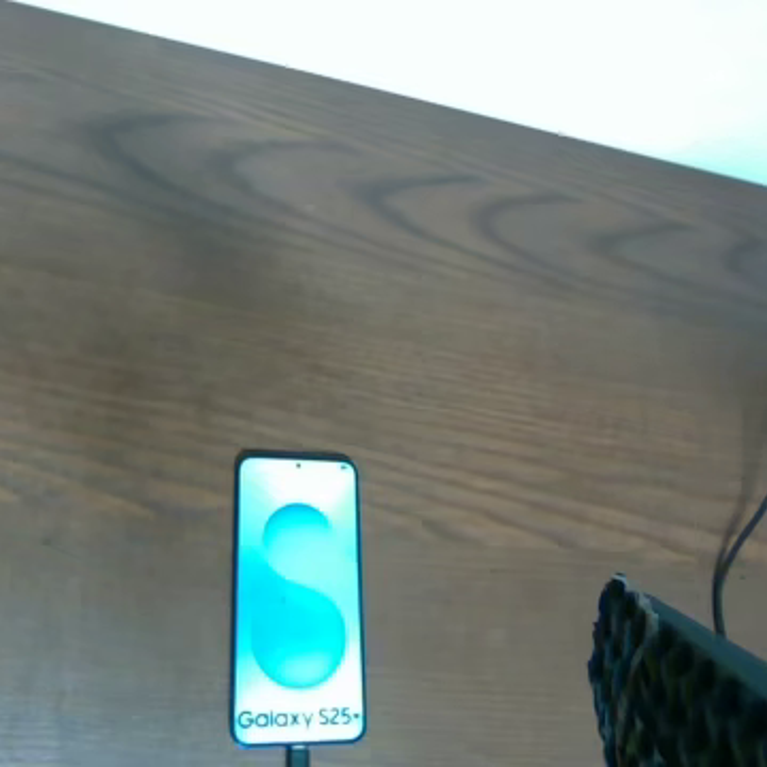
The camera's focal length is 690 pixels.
Do you know how far the fingertips are from the phone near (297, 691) (mm)? Tell me briefly. The phone lies roughly 316 mm from the fingertips.
